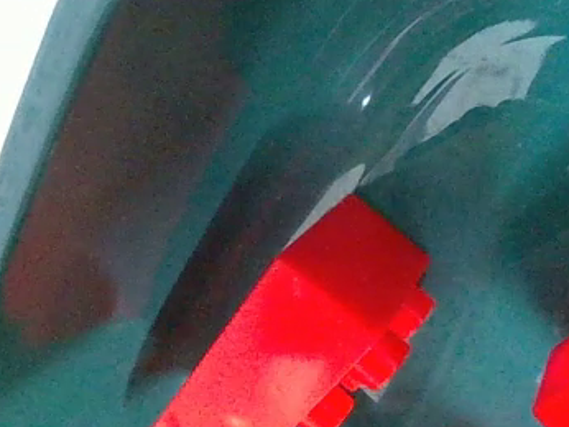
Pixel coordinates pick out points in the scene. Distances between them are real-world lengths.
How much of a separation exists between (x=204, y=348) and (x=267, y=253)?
2.7 centimetres

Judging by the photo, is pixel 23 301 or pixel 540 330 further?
pixel 540 330

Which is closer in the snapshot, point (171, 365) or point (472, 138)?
point (472, 138)

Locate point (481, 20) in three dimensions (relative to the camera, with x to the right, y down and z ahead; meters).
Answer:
(0.029, -0.028, 0.097)

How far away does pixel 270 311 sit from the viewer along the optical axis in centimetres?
9.8

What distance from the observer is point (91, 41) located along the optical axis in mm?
61

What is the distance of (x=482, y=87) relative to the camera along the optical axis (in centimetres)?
10.2

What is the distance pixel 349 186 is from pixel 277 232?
0.017 m

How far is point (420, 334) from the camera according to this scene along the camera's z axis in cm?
12.1

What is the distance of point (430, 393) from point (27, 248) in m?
0.082

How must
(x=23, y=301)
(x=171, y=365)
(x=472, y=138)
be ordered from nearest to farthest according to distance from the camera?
(x=23, y=301), (x=472, y=138), (x=171, y=365)

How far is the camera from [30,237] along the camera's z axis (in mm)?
75

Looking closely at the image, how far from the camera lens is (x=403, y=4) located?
0.315ft

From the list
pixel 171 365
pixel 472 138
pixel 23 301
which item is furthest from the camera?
pixel 171 365

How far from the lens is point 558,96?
0.321ft

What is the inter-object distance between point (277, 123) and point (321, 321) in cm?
3.3

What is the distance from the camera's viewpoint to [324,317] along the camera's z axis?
0.311 ft

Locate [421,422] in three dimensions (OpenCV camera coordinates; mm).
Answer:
(27, 42, 127)

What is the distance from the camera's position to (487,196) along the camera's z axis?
0.352 ft

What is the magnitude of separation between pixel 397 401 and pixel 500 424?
20 mm

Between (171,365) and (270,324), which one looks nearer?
(270,324)

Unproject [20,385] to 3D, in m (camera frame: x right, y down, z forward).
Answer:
(-0.040, 0.026, 0.096)

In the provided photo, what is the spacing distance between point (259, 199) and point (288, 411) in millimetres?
37
